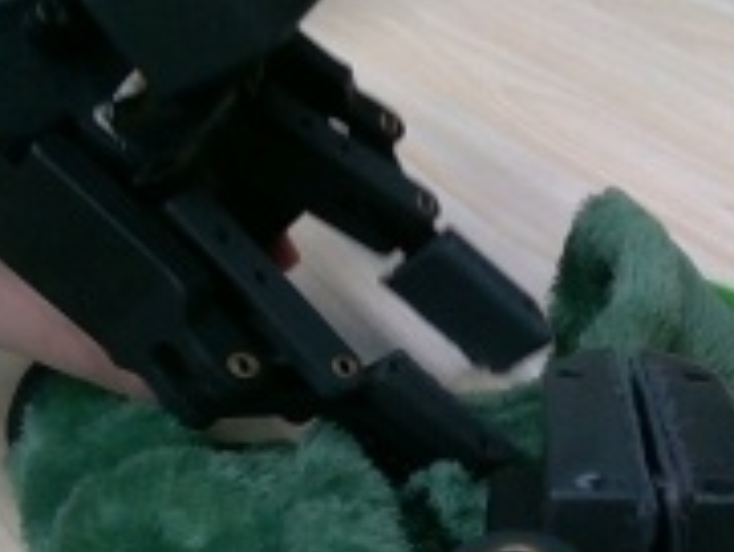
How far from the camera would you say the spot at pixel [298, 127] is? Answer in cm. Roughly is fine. 21 cm from the camera.
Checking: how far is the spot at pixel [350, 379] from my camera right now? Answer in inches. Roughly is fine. About 7 in from the camera.
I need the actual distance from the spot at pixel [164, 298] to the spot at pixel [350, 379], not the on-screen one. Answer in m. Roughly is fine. I'd say 0.04 m.
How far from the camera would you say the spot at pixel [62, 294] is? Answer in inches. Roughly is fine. The camera is 7 in from the spot at pixel [62, 294].
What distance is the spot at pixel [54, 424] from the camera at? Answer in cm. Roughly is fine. 20 cm, roughly.
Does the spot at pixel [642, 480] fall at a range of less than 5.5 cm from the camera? No
